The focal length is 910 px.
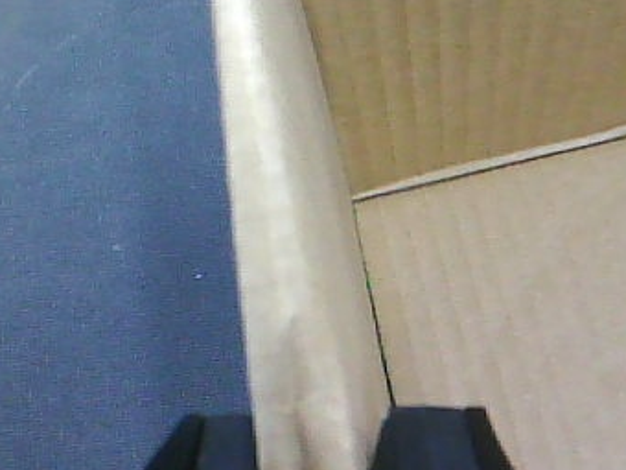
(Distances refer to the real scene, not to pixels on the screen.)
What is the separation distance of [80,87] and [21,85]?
0.041 m

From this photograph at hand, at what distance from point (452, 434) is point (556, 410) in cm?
20.6

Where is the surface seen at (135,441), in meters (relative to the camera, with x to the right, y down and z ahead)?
(-0.087, 0.101, 0.452)

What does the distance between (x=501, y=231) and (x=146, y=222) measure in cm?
24.7

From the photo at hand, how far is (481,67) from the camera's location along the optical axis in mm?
274

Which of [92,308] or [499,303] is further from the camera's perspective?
[92,308]

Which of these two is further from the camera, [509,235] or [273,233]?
[509,235]

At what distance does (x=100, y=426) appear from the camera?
465mm

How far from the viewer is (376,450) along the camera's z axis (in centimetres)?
10.0

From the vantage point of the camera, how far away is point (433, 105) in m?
0.285

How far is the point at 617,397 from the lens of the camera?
0.956 ft

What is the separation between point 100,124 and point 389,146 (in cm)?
29.9

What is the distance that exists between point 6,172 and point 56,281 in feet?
0.283

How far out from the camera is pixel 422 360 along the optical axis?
11.76 inches

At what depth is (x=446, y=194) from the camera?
32.3 centimetres

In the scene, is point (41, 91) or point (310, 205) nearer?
point (310, 205)

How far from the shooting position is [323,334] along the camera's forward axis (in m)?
0.096

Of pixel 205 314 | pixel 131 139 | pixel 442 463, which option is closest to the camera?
pixel 442 463

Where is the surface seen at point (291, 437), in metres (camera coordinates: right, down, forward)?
(-0.002, 0.020, 0.092)

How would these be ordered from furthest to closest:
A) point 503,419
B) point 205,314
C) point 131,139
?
point 131,139, point 205,314, point 503,419

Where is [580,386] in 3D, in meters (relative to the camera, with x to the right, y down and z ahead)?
(0.086, 0.048, 0.293)

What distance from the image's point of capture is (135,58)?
22.62 inches
